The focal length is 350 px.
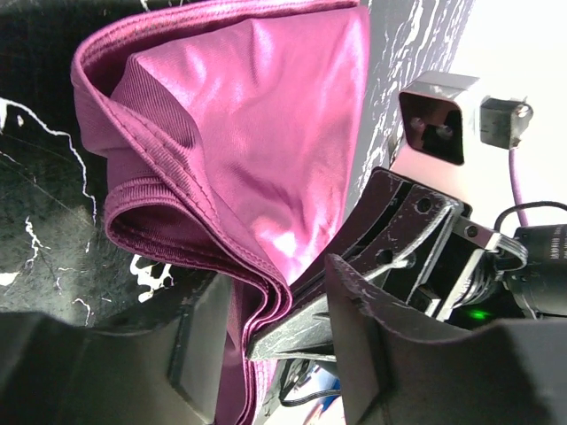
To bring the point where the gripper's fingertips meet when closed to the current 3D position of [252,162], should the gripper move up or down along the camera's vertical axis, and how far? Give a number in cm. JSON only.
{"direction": "up", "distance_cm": 5.1}

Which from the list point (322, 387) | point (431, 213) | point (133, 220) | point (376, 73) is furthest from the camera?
point (322, 387)

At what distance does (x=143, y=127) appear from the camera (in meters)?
0.090

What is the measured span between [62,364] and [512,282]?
24.7 cm

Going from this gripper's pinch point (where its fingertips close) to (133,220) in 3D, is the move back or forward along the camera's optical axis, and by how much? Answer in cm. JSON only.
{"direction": "back", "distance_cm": 4.9}

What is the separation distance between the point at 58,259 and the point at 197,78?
9.0 cm

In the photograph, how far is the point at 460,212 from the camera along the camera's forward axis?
17.4 cm

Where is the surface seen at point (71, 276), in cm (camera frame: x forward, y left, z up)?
(14.1, 8.8, -2.5)

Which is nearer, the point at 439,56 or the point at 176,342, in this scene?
the point at 176,342

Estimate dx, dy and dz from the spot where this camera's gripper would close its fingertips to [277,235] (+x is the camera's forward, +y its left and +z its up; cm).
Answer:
(10.3, 0.3, 0.5)

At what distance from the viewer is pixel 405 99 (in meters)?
0.190

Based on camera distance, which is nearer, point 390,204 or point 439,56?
point 390,204

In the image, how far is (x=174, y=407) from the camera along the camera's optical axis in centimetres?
6.9

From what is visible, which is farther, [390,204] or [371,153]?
[371,153]

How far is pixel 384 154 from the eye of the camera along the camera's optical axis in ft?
1.475

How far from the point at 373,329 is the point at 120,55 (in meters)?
0.117

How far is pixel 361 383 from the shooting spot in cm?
7.7

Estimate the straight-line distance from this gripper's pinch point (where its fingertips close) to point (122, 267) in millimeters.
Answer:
76

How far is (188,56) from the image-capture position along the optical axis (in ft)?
0.432

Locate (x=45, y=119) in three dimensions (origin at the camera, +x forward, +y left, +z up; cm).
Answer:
(11.0, 7.7, 3.1)

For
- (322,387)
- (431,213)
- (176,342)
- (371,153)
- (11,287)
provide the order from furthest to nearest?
(322,387) → (371,153) → (431,213) → (11,287) → (176,342)

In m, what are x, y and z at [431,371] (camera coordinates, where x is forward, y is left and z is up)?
(0.049, -0.021, -0.022)

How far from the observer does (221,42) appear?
0.144 meters

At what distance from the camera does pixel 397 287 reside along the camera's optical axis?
18.4cm

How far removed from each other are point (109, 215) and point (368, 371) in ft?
0.232

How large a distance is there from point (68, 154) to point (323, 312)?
0.419ft

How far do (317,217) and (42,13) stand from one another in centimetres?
21.9
